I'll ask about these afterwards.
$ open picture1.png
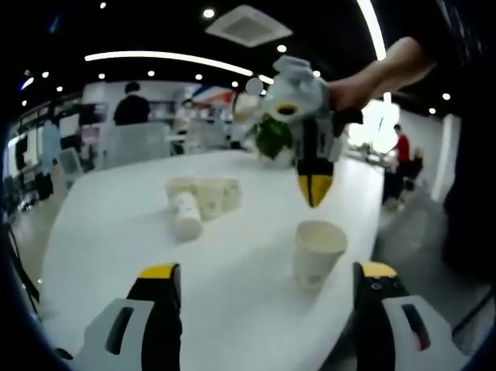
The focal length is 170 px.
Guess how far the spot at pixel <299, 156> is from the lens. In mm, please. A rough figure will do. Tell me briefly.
It's 240 mm away.
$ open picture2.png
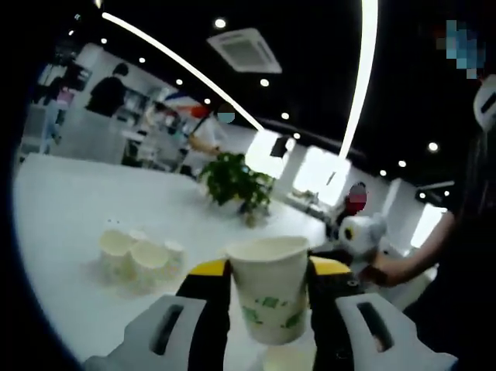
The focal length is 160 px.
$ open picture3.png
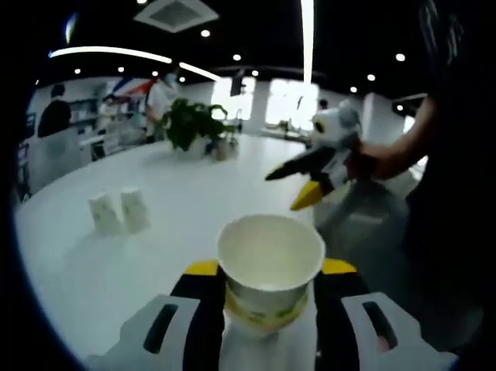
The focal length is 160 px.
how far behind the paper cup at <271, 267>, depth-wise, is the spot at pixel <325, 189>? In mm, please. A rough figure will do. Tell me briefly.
The spot at pixel <325, 189> is farther by 110 mm.
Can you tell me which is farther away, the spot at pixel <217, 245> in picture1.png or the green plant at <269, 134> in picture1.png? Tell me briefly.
The farther one is the green plant at <269, 134> in picture1.png.
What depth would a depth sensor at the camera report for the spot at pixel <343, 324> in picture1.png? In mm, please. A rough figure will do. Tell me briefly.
I'd say 140 mm.
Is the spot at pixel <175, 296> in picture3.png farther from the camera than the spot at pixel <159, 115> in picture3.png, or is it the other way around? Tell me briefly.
It would be the spot at pixel <159, 115> in picture3.png.
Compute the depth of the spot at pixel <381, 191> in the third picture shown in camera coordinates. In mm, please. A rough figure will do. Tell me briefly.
249 mm or so.
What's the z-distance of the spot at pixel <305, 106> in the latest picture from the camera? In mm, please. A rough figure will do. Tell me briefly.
Approximately 4452 mm.
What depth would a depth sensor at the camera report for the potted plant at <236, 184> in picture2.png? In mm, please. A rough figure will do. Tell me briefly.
Around 748 mm.
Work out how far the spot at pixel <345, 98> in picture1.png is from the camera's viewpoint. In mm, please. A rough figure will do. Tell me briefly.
Close to 190 mm.
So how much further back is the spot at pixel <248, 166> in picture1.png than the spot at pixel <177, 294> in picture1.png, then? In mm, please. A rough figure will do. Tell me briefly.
843 mm, approximately.
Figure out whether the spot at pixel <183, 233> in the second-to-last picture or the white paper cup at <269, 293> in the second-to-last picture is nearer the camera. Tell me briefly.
The white paper cup at <269, 293> in the second-to-last picture, I think.
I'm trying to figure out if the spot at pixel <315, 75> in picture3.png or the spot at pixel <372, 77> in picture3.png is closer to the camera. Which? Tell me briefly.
the spot at pixel <372, 77> in picture3.png
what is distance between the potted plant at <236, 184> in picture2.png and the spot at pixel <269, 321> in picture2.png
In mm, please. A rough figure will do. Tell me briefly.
They're about 685 mm apart.
